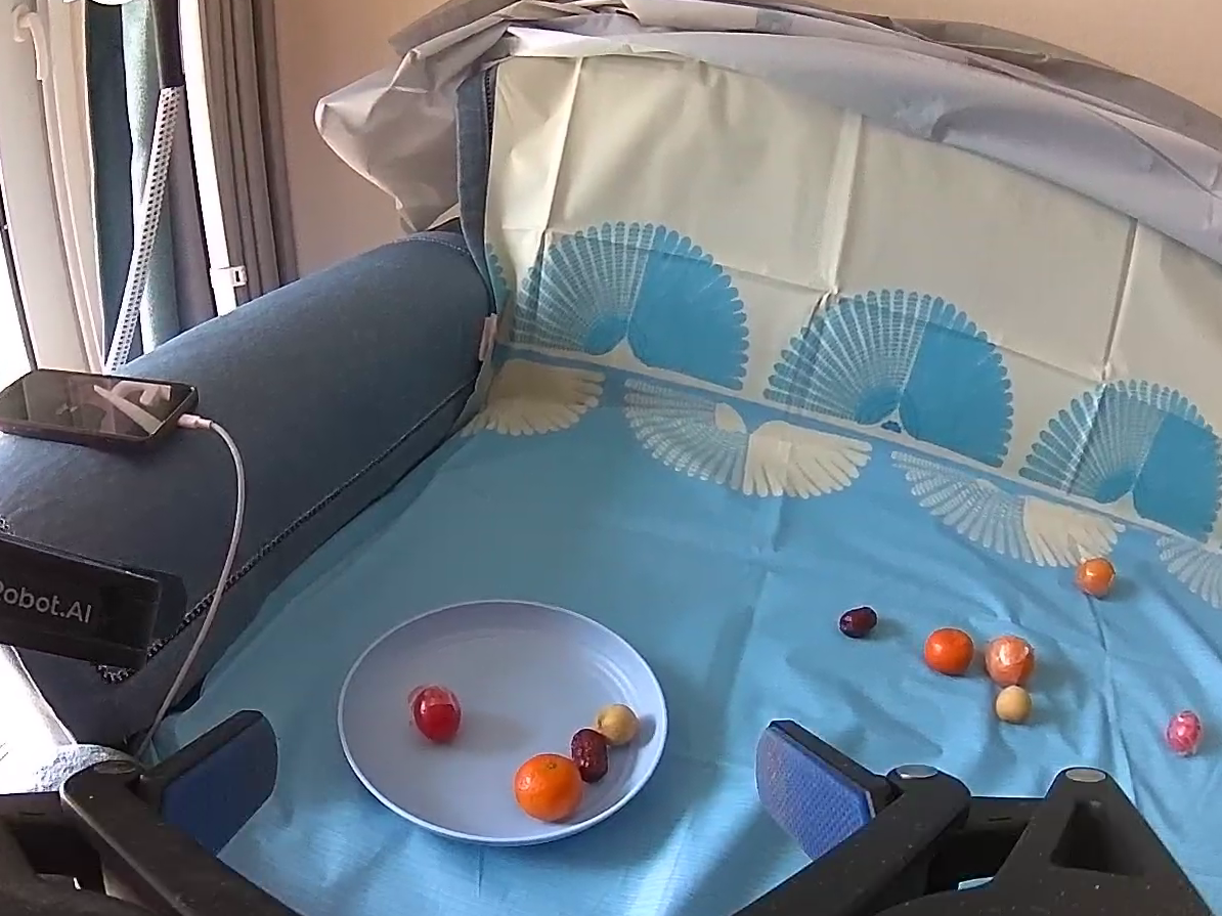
Q1. Determine the physical width of the smooth round plate. Answer in centimeters. Format: JSON
A1. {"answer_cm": 19.9}

Q2. Which one is closer up, the blue cloth at pixel (731,584) or the smooth round plate? Format: JSON
A2. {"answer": "smooth round plate"}

Q3. Tell me how far into the scene the glossy red fruit at pixel (435,709) sits, measured from the camera. Answer in centimeters. Format: JSON
A3. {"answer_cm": 45.0}

Q4. Determine the distance from the glossy red fruit at pixel (435,709) to the wrinkled date at pixel (588,746). Answer in centimeters. Format: JSON
A4. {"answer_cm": 9.4}

